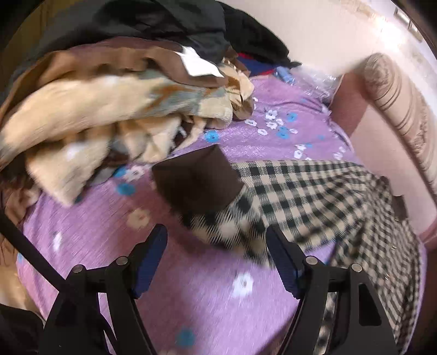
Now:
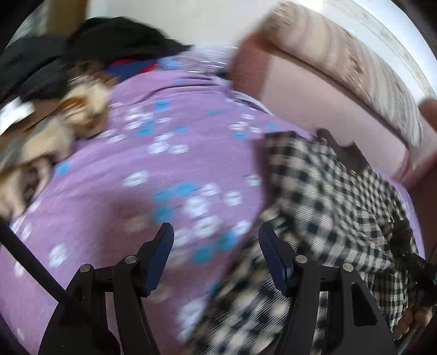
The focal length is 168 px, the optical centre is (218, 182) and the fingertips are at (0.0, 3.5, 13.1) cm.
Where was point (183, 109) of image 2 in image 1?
[304, 127]
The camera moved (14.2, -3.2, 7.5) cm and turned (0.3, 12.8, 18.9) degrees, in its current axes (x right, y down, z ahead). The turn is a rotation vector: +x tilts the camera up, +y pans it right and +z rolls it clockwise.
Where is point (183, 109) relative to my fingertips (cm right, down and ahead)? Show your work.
Same point in image 1: (304, 127)
Lens distortion: too large to triangulate
Estimated depth ≈ 30.1 cm
Right of the camera ≈ -6.8 cm
Down from the camera ≈ -14.2 cm
From the fingertips = (right, down, depth) − fingertips = (-6.8, -14.2, 30.1) − (0.0, 3.5, 13.1) = (-6.8, -17.7, 17.0) cm
Between the fingers? no
